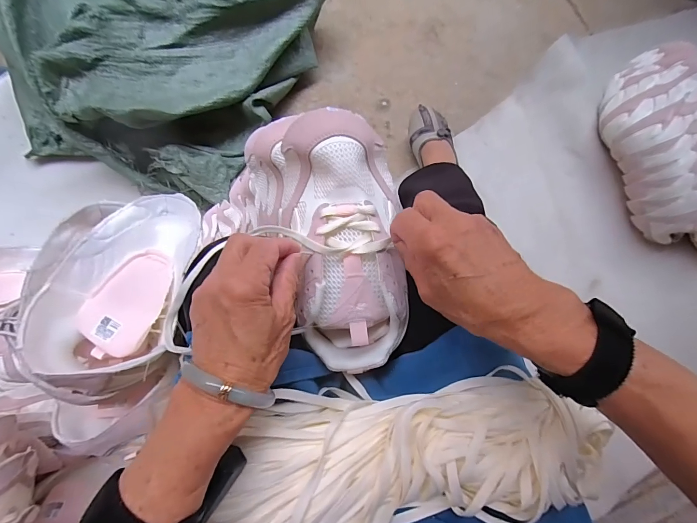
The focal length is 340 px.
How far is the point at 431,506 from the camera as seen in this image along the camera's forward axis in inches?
10.99

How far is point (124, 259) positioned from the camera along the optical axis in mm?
412

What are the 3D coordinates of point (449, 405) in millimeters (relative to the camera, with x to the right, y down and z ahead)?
(83, 119, 282)

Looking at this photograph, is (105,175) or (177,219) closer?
(177,219)

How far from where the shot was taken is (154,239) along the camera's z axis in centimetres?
42.7

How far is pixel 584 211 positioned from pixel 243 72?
2.595ft

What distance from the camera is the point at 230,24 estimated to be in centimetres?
69.4

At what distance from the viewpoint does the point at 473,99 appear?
0.807 meters

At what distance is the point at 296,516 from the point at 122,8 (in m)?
0.851

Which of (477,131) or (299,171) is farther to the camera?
(477,131)

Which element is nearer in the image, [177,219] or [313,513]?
[313,513]

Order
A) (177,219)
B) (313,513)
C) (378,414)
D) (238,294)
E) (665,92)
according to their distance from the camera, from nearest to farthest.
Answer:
(238,294) → (313,513) → (378,414) → (177,219) → (665,92)

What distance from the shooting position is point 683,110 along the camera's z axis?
0.650 m

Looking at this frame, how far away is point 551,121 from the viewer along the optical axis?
780mm

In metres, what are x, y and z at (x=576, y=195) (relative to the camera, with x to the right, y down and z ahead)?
(0.505, -0.146, 0.758)

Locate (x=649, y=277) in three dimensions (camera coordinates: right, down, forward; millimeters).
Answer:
(641, 34, 727)

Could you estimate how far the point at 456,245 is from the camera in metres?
0.219

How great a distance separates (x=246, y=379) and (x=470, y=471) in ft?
0.614

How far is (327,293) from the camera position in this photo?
0.305 meters

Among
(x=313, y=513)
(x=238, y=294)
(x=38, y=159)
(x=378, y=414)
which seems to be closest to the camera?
(x=238, y=294)

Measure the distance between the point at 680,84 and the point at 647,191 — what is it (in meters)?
0.215

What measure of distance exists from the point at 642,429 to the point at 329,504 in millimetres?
223

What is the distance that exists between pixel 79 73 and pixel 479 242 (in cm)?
76.0
